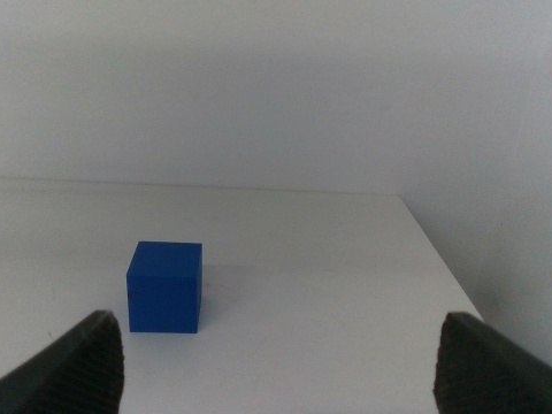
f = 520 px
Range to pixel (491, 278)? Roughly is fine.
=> Looks like 0.70 m.
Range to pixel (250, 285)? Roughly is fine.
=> Looks like 0.46 m.
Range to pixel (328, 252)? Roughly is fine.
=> Looks like 0.53 m.
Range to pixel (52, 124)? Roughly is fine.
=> Looks like 0.62 m.
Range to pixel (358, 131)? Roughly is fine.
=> Looks like 0.64 m.
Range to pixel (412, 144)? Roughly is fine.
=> Looks like 0.65 m.
